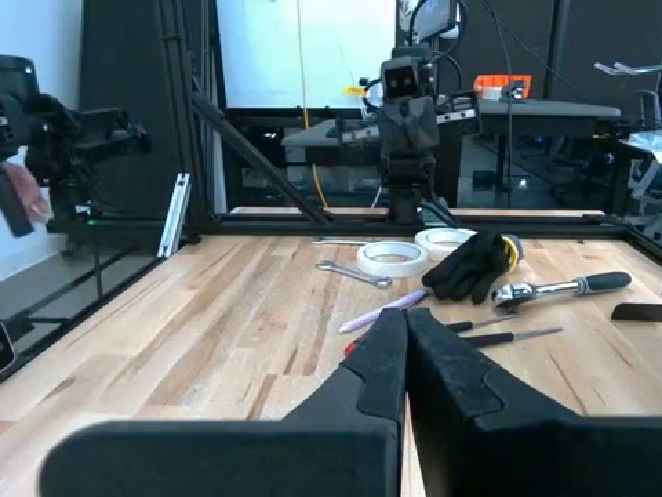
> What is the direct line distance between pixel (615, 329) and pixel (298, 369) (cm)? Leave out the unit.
33.2
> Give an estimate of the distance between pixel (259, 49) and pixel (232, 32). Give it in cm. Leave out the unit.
20.2
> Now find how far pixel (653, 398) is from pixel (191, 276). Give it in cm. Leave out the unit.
54.7
